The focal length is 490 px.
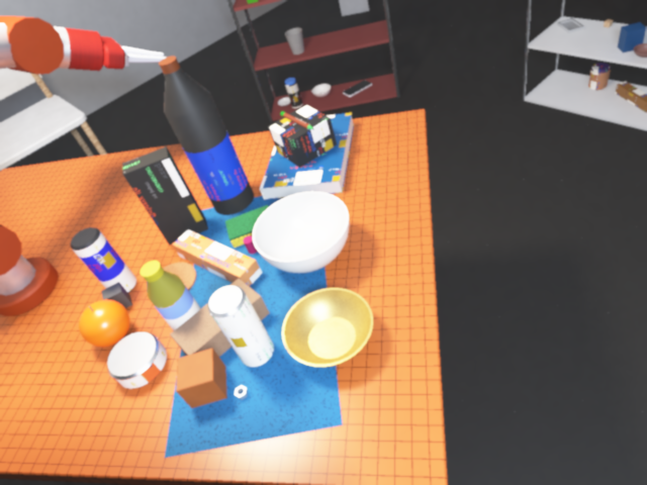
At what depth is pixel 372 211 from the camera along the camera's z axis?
90.1cm

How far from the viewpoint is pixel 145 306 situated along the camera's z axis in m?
0.866

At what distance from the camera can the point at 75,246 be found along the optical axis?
2.659ft

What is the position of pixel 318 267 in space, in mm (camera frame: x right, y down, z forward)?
(-7, 40, 788)

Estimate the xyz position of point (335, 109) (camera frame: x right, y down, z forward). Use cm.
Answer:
(6.1, -69.4, 255.3)

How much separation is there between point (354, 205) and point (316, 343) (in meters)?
0.305

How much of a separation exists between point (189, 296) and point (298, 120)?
425 millimetres

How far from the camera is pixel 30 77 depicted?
2.254 meters

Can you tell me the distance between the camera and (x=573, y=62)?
2.348 meters

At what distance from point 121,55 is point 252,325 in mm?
649

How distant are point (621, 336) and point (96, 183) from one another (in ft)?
4.757

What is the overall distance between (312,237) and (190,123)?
29.0 cm

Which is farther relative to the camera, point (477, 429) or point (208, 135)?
point (477, 429)

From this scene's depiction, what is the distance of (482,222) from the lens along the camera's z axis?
176.6 centimetres

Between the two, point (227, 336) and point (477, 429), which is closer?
point (227, 336)

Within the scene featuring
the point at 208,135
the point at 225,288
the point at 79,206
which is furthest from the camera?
the point at 79,206

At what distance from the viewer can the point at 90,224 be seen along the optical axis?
1083 mm

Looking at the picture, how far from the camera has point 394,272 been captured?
78.9 cm

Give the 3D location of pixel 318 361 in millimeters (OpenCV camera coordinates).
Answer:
(-6, 168, 693)

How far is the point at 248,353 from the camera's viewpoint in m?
0.693

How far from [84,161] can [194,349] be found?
0.823 m

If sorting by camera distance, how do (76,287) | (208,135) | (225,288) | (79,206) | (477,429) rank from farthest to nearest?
(477,429), (79,206), (76,287), (208,135), (225,288)

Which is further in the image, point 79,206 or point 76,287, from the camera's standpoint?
point 79,206
